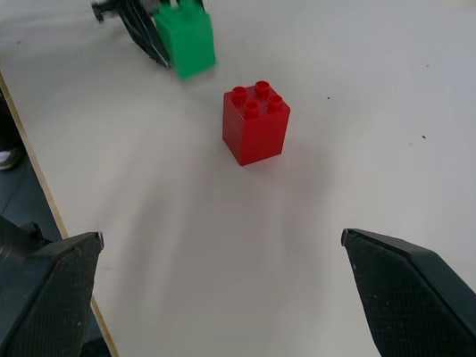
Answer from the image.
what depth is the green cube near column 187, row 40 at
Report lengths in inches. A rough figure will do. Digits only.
10
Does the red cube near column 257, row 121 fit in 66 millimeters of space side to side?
Yes.
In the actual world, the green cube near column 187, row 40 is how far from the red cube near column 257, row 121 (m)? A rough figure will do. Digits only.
0.10
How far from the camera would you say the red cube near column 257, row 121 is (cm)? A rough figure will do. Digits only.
20
